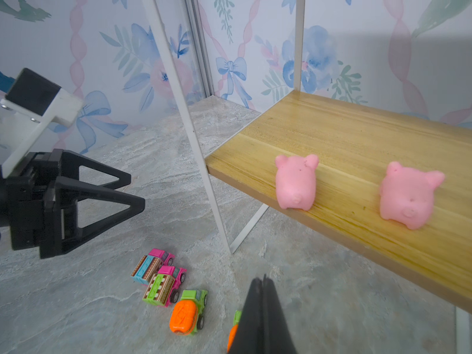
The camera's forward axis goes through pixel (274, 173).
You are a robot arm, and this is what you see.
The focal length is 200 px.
Provide the 3D position vector of the green car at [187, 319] in the camera's frame, axes x right, y down, z forward, in inches.
Answer:
(-3.2, 5.7, 8.5)
in camera coordinates (x right, y down, z forward), what is the position of the soft pink pig-shaped toy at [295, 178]? use inches.
Answer:
(0.9, 0.1, 5.6)
